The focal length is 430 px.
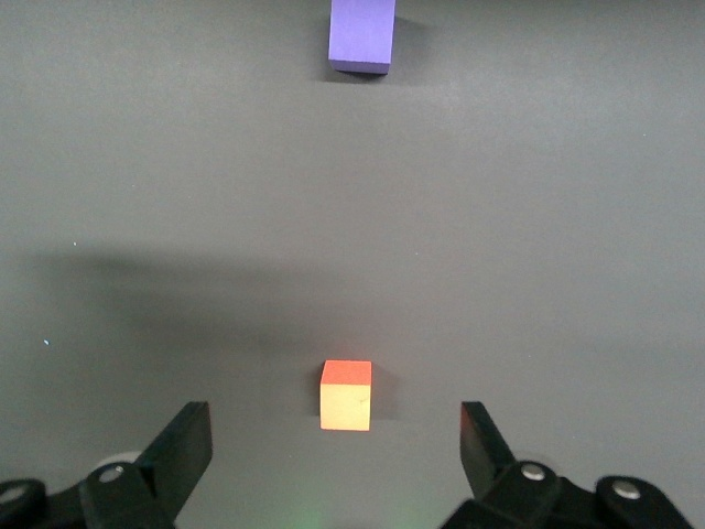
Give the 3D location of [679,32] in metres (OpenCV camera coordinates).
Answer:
(0.345, -0.249, 0.451)

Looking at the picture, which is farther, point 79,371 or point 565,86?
point 79,371

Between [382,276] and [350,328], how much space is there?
0.268 feet

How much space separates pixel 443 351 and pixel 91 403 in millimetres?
493

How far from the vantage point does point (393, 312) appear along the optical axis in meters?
0.543

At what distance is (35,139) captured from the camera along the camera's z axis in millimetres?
505

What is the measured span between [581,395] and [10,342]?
772mm

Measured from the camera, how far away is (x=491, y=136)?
0.485 meters

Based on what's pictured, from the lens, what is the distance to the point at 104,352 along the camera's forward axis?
1.879 ft

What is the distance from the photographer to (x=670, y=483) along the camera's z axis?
591 millimetres

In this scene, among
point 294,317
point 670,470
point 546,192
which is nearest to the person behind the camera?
point 546,192

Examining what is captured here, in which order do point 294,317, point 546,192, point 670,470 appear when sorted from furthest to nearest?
point 670,470
point 294,317
point 546,192

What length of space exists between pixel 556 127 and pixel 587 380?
0.327 m

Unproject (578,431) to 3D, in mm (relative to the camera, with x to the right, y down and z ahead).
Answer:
(305, 225, 576)

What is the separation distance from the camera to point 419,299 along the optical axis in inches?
21.15

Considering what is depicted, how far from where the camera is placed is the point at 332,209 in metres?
0.513

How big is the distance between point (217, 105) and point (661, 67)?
494 mm

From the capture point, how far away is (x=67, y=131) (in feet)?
1.645

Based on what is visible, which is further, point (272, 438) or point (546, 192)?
point (272, 438)

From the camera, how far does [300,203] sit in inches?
20.18

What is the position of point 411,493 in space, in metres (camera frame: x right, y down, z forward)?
(0.081, 0.327, 0.611)

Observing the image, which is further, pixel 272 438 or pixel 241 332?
pixel 272 438

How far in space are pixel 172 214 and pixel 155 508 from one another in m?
0.486
